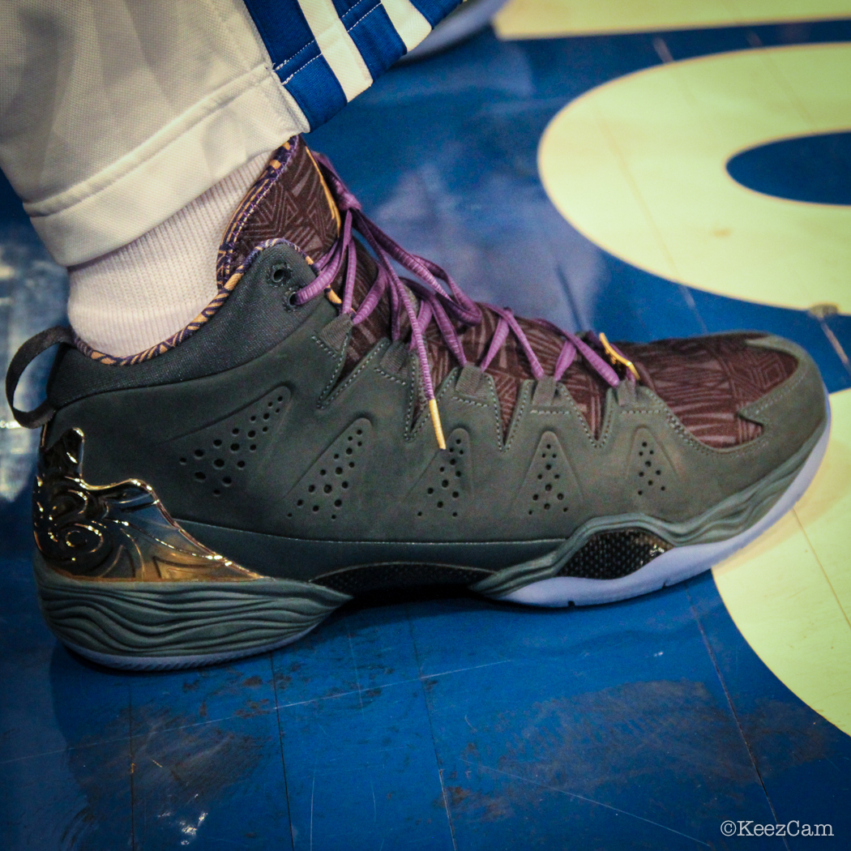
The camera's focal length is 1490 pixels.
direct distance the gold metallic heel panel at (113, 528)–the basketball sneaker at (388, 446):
11.7 centimeters
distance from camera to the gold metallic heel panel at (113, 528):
61.1 centimeters
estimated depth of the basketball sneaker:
61.7 centimeters
